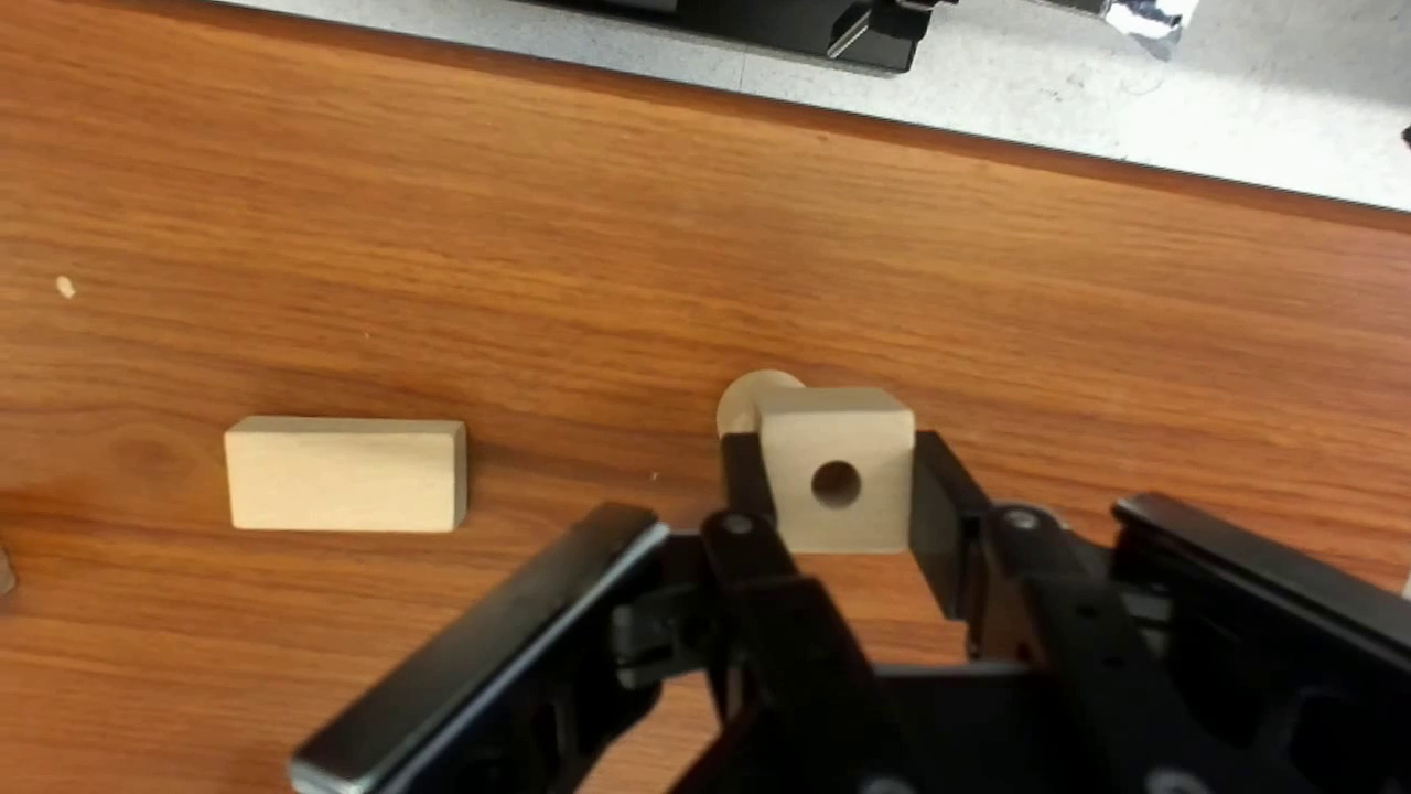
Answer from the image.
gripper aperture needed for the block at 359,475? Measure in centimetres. 3.1 cm
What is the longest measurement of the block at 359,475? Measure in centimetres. 6.2 cm
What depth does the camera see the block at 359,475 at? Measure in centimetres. 22.0 cm
